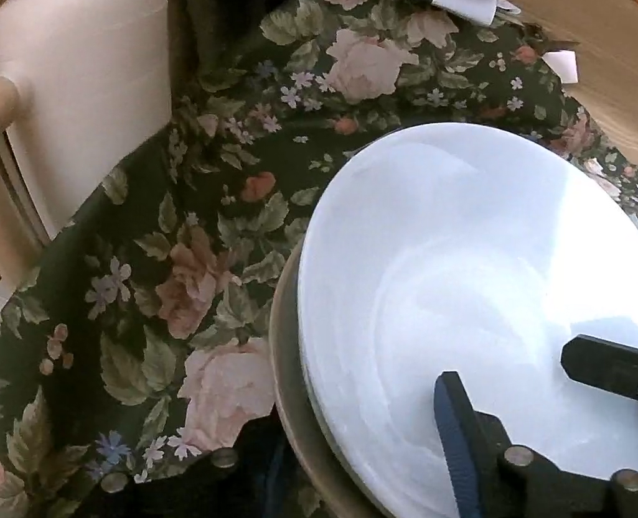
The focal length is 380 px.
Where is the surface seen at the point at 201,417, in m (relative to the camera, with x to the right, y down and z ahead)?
(-0.042, 0.053, 0.119)

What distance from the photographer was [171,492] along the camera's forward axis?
0.066 metres

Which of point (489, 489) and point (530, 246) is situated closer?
point (489, 489)

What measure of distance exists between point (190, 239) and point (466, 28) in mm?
222

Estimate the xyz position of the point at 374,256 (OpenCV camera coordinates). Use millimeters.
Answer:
(17, -1, 118)

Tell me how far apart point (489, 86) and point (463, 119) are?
0.038 meters

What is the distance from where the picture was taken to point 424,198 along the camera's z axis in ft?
0.411

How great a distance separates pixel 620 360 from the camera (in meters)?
0.094

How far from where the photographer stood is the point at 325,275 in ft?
0.315

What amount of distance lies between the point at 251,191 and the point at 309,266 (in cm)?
13.4

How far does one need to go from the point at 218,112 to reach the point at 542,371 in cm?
23.5

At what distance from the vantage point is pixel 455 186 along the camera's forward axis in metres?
0.128

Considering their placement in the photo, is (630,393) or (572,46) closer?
(630,393)

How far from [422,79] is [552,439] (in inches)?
9.16

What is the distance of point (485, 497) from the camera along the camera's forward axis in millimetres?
57

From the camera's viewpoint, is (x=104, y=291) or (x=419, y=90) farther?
(x=419, y=90)

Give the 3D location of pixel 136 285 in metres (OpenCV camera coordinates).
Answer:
(-0.074, 0.010, 0.141)

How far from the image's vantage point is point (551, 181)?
0.128 metres

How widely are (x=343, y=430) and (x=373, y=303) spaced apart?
53 millimetres

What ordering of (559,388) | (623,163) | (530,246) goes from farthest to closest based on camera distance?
(623,163) > (530,246) > (559,388)

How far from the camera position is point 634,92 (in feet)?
1.000

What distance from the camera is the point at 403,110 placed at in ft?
0.867

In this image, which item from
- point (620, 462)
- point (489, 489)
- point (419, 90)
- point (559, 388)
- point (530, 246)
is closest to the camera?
point (489, 489)
